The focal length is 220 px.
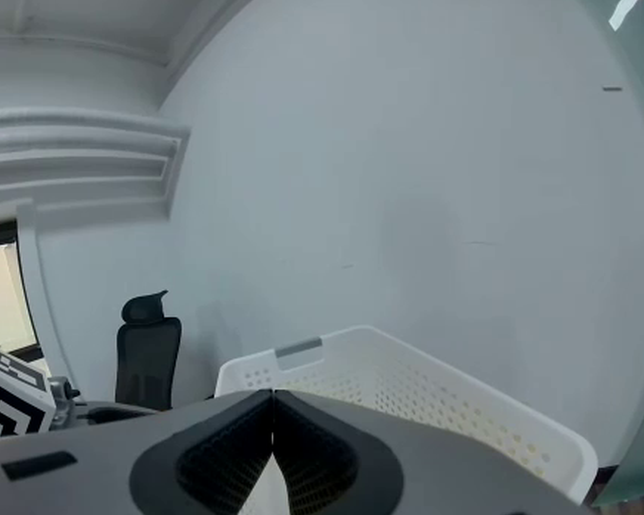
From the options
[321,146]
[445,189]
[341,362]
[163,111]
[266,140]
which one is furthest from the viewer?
[163,111]

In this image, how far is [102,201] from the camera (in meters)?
1.011

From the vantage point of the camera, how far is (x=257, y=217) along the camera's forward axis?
3.240 ft

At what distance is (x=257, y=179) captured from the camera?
3.120ft

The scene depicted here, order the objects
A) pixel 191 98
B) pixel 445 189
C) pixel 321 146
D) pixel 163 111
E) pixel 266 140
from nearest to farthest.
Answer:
1. pixel 445 189
2. pixel 321 146
3. pixel 266 140
4. pixel 191 98
5. pixel 163 111

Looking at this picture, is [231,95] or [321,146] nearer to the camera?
[321,146]

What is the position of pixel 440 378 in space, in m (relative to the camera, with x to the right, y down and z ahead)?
(0.142, 0.134, 0.229)

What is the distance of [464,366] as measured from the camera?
66.3 centimetres

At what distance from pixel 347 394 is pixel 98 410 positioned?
1.230 feet

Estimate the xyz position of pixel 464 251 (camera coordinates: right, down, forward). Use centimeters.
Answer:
(42.8, -2.3, 64.2)

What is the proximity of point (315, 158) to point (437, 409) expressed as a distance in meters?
0.819

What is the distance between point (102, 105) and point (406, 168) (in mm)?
1894

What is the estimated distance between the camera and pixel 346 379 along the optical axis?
365 millimetres

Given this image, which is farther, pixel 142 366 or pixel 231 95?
pixel 231 95

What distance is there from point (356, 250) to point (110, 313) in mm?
1520

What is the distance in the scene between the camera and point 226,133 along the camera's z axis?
0.996 metres

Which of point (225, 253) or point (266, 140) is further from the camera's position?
point (225, 253)

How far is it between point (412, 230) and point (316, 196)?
14.20 inches

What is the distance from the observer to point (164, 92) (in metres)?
1.309

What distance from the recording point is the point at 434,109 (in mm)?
611

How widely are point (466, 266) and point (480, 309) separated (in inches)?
5.54

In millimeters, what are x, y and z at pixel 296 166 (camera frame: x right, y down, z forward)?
(-94, -364, 858)

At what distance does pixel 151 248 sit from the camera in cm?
127.9
